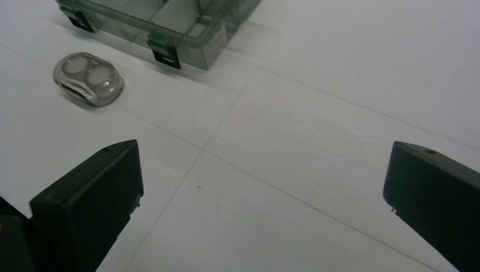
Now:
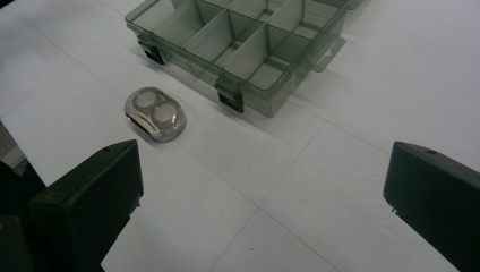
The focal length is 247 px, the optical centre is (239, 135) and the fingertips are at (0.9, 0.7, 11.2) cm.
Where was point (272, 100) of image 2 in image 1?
[204, 49]
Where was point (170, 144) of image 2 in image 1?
[109, 107]
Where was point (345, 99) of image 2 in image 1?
[273, 47]
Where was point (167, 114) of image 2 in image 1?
[101, 76]
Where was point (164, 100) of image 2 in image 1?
[97, 64]
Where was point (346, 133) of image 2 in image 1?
[277, 75]
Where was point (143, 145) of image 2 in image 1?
[81, 113]
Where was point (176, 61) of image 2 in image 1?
[107, 28]
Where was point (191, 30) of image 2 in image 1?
out of view
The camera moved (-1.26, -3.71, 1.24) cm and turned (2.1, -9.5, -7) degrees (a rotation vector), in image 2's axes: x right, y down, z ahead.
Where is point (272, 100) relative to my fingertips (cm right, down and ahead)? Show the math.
Match in image 1: (204, 49)
Lens distortion: small
Corrected for the turn = (204, 49) rotated by (-2.1, 9.5, 7) degrees = (255, 58)
Parallax in y = 58 - 100 = -42 px
Pixels from centre = 58 - 135 = -77 px
Depth = (focal length * move down - pixels from centre * move ahead) / parallax = (247 * (-3.71) - (-77) * 1.24) / (-42) = (-916.37 - (-95.48)) / (-42) = -820.89 / (-42) = 19.5 cm
Right of the camera = (x - centre x) * depth / focal length = (272 - 239) * 19.5 / 247 = 2.6 cm
Down from the camera = (y - centre y) * depth / focal length = (100 - 135) * 19.5 / 247 = -2.8 cm
From the fingertips = (right, down, depth) - fingertips = (2.6, -2.8, 19.5) - (0.9, 0.7, 11.2) = (1.7, -3.5, 8.3) cm
Is that point where the fingertips would close? no
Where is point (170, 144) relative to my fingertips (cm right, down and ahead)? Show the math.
Match in image 1: (109, 107)
Lens distortion: small
Corrected for the turn = (109, 107) rotated by (-2.1, 9.5, 7) degrees = (161, 106)
Parallax in y = 106 - 144 = -38 px
Pixels from centre = 106 - 135 = -29 px
Depth = (focal length * move down - pixels from centre * move ahead) / parallax = (247 * (-3.71) - (-29) * 1.24) / (-38) = (-916.37 - (-35.96)) / (-38) = -880.41 / (-38) = 23.2 cm
Right of the camera = (x - centre x) * depth / focal length = (170 - 239) * 23.2 / 247 = -6.5 cm
Down from the camera = (y - centre y) * depth / focal length = (144 - 135) * 23.2 / 247 = 0.8 cm
From the fingertips = (right, down, depth) - fingertips = (-6.5, 0.8, 23.2) - (0.9, 0.7, 11.2) = (-7.4, 0.1, 12.0) cm
Is that point where the fingertips would close? no
